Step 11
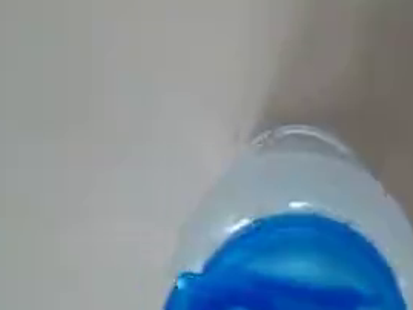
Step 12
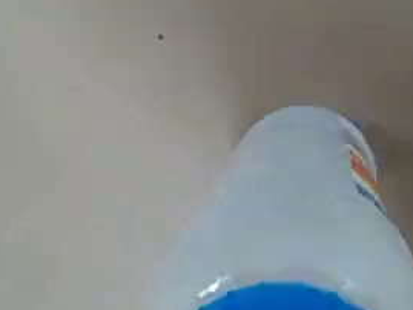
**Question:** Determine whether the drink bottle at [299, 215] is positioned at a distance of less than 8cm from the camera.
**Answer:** No

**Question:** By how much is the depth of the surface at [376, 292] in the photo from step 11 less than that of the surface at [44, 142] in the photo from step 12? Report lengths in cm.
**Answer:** 23.1cm

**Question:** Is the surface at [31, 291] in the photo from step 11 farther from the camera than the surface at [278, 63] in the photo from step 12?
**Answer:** Yes

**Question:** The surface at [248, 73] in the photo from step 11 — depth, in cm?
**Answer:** Approximately 38.3cm

